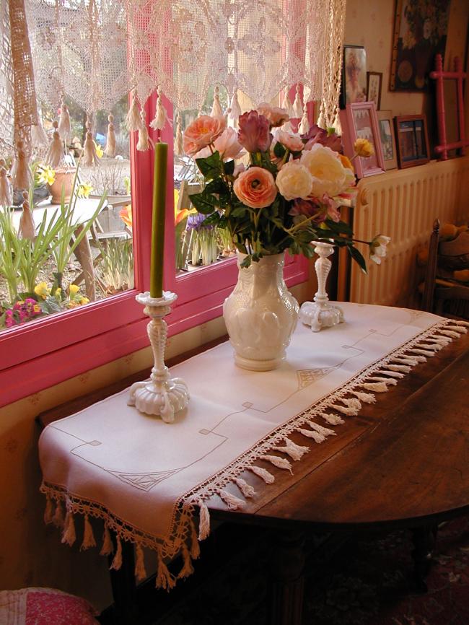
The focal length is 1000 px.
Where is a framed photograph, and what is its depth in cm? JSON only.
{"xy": [362, 129], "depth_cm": 264.4}
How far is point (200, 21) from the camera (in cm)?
178.0
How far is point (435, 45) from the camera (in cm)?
302.5
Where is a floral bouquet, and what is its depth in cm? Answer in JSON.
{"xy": [275, 185], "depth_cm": 171.8}
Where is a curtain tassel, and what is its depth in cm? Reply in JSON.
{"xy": [27, 220], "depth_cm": 159.2}
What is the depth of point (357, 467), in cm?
158.6
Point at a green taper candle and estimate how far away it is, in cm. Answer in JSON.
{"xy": [157, 219], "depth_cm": 167.6}
